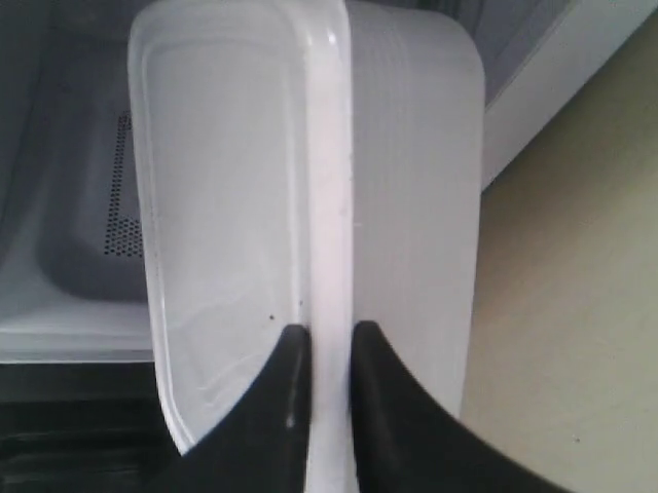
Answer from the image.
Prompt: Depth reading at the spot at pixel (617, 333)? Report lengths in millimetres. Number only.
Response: 192

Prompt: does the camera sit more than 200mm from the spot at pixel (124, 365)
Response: yes

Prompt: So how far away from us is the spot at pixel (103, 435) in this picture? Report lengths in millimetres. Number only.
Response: 272

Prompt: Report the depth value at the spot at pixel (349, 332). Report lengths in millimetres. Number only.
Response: 109

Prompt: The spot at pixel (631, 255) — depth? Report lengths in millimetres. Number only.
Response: 191

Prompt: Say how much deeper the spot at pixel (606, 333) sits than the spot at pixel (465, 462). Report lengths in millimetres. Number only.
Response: 130

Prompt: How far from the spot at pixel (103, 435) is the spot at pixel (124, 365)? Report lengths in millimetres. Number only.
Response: 37

